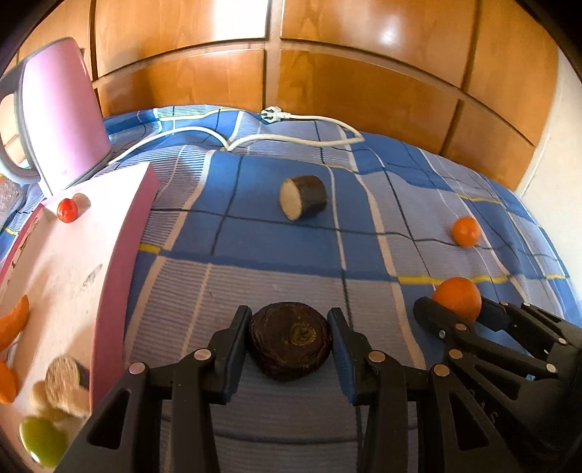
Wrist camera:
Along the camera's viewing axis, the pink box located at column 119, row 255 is 10.8cm out.
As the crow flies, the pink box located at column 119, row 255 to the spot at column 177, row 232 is 5.9cm.
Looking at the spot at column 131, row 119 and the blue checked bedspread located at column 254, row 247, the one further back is the spot at column 131, row 119.
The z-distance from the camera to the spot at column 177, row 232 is 16.4cm.
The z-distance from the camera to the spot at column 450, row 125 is 35.1cm.
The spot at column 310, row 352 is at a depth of 9.0cm.
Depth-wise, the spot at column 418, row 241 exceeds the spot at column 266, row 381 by 9.1cm.
